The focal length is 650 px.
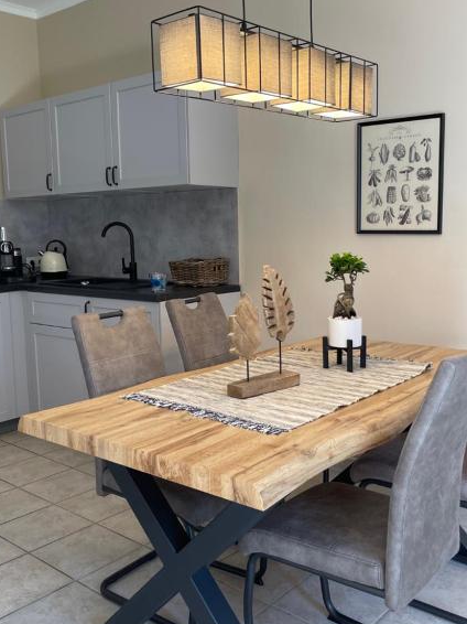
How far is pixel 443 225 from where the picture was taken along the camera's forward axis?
2891mm

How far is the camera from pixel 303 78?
6.91 ft

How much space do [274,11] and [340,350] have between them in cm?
198

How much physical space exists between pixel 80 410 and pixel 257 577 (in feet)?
3.13

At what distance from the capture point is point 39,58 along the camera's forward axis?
186 inches

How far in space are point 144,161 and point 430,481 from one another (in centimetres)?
260

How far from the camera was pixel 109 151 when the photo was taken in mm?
3801

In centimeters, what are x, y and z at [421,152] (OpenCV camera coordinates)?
(85, -72, 291)

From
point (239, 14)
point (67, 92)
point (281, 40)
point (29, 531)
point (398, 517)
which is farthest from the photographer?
point (67, 92)

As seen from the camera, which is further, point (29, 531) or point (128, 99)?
point (128, 99)

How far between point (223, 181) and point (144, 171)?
0.45 m

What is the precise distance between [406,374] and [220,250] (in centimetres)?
180

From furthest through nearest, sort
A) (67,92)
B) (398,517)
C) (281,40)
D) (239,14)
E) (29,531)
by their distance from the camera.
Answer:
(67,92)
(239,14)
(29,531)
(281,40)
(398,517)

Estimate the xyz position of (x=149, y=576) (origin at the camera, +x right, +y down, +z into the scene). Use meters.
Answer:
(-0.31, 0.96, 2.41)

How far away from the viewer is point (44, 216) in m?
4.84

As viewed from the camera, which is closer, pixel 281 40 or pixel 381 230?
pixel 281 40

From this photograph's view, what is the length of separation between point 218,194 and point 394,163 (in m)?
1.12

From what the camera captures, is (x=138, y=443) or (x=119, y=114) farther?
(x=119, y=114)

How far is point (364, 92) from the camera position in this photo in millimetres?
2356

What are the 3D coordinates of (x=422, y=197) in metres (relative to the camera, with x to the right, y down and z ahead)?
(0.86, -0.52, 2.94)

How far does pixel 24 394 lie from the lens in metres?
4.14

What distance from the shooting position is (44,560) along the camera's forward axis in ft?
8.38

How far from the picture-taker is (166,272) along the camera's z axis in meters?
4.12
